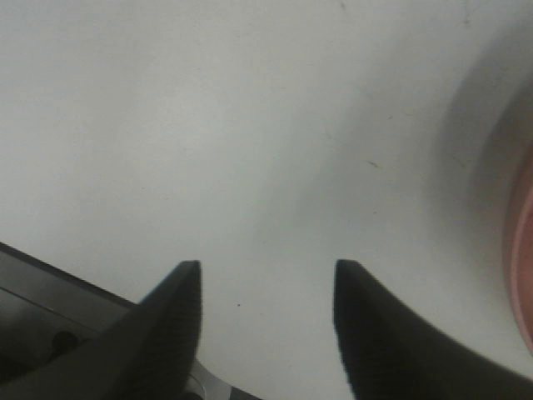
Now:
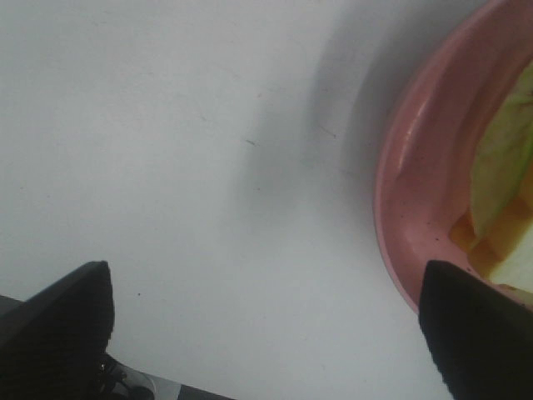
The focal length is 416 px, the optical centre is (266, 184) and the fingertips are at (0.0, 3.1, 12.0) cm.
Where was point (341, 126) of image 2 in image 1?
[472, 157]
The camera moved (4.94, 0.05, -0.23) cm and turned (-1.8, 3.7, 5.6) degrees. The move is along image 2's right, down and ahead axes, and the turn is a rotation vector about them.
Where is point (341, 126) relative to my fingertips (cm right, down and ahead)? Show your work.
Match in image 1: (472, 157)
Lens distortion: small
Without the rotation = (472, 157) rotated by (1.8, -3.7, -5.6) degrees = (436, 127)
Disparity in x = 436 - 341 = 95 px
Pixels from centre = 436 - 266 = 170 px
Depth = (focal length × move right - pixels from centre × move ahead) / disparity = (416 × 4.94 - 170 × (-0.23)) / 95 = (2055.04 - (-39.1)) / 95 = 2094.14 / 95 = 22.0 cm
Right of the camera = (x - centre x) × depth / focal length = (341 - 266) × 22.0 / 416 = 4.0 cm
Down from the camera = (y - centre y) × depth / focal length = (126 - 184) × 22.0 / 416 = -3.1 cm
From the fingertips = (right, down, depth) - fingertips = (4.0, -3.1, 22.0) - (0.0, 3.1, 12.0) = (4.0, -6.2, 10.0) cm
Between the fingers? no
